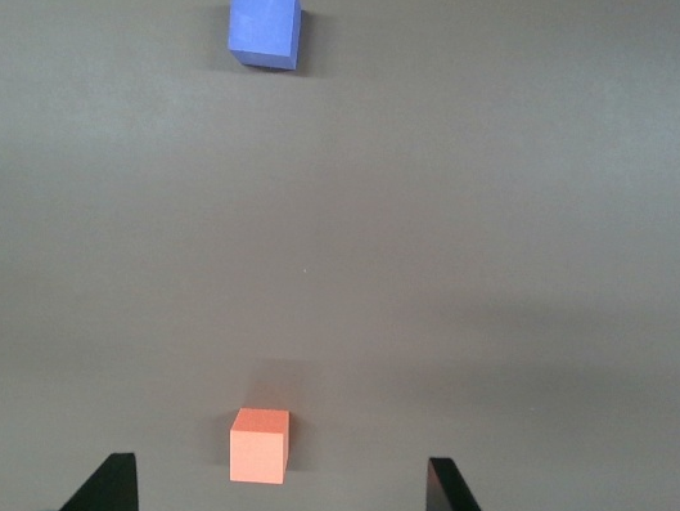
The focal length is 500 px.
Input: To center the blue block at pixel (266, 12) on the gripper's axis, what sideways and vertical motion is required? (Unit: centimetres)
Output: left: 3.5; up: 27.8
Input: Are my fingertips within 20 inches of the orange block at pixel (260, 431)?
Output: yes
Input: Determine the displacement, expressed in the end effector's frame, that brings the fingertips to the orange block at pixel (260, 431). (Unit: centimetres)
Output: left: 5.2; down: 15.1; forward: 38.2
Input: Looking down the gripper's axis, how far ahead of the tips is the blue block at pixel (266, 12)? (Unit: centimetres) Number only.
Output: 33.2
